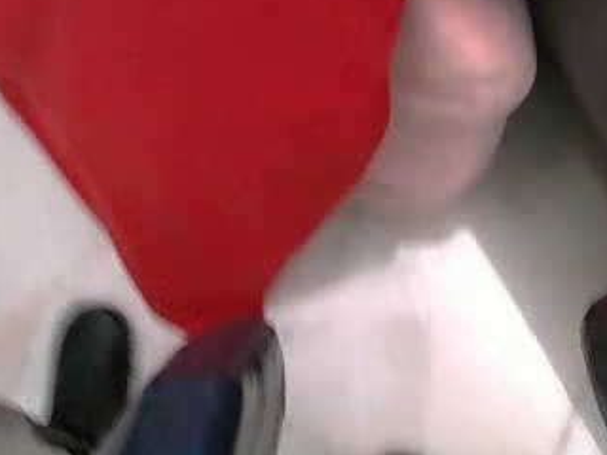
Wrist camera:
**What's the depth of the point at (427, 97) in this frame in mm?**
357 millimeters

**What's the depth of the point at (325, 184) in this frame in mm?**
378 millimeters

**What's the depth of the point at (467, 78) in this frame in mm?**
342 millimeters

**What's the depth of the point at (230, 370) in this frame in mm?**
73 millimeters

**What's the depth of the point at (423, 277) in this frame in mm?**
633 millimeters

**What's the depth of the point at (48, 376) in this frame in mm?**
666 millimeters

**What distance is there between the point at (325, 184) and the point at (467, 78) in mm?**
84 millimeters

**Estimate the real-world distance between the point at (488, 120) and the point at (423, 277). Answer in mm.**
270 millimeters

